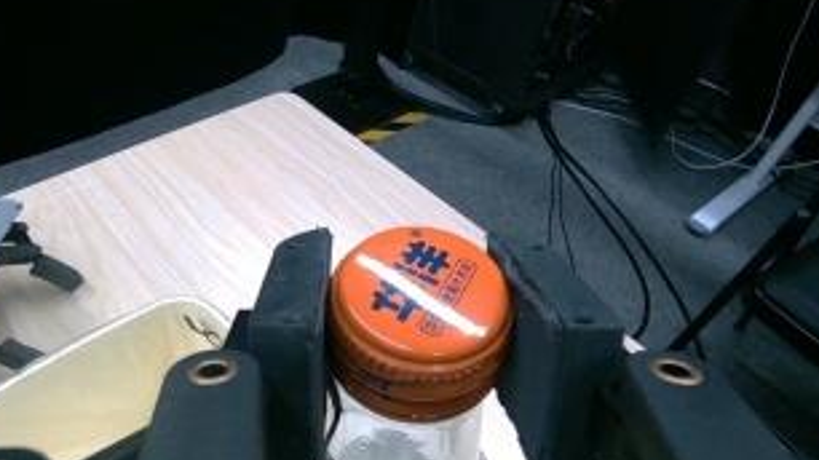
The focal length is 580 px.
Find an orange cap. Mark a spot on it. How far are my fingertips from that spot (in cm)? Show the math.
Where the fingertips would meet: at (403, 271), depth ≈ 11.2 cm
Orange cap: at (418, 287), depth ≈ 8.7 cm
Ahead = object depth - fingertip depth = 8.7 - 11.2 = -2.5 cm
Right of the fingertips ≈ 0.0 cm
Down from the fingertips ≈ 0.1 cm
Total distance = √(ahead² + right² + down²) = √((-2.5)² + 0.0² + 0.1²) = 2.5 cm
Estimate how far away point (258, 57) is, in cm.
165.0
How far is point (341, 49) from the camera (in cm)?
200.8
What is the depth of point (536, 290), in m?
0.08
